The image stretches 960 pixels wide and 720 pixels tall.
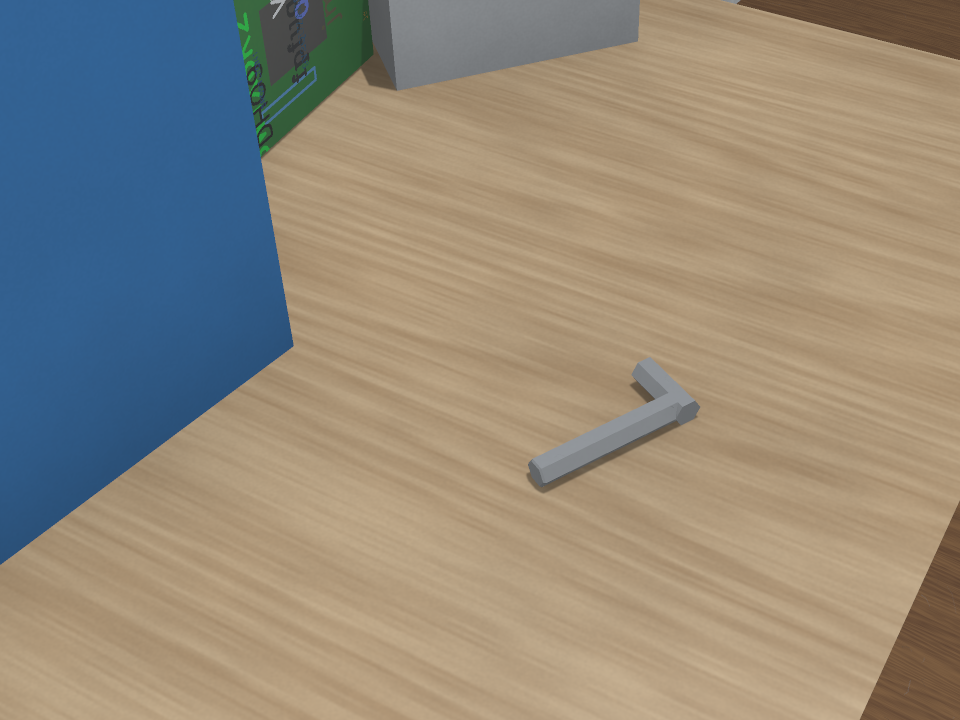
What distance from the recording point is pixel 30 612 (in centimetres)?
25.7

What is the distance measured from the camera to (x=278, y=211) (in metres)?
0.34

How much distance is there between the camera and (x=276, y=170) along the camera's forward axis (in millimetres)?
350

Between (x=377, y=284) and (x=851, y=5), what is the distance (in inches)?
80.32

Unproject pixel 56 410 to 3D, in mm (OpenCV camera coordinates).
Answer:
(-76, 9, 258)

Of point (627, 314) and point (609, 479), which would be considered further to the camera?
point (627, 314)

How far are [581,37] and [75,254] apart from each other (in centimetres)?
17.9

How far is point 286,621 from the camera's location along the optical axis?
0.830ft

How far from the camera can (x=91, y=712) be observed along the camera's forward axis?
241 millimetres

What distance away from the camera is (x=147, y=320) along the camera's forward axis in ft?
0.87

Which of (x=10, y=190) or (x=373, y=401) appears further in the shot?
(x=373, y=401)

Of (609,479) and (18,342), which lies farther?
(609,479)

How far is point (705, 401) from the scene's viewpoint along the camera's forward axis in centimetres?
28.8

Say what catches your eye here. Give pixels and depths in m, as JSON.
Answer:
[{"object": "hex key", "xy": [621, 427], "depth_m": 0.277}]

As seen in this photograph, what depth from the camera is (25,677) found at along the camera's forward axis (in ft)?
0.81

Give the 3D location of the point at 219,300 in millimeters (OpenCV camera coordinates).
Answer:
(-51, -12, 280)

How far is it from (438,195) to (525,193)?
0.02 meters

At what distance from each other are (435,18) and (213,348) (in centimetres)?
12.2
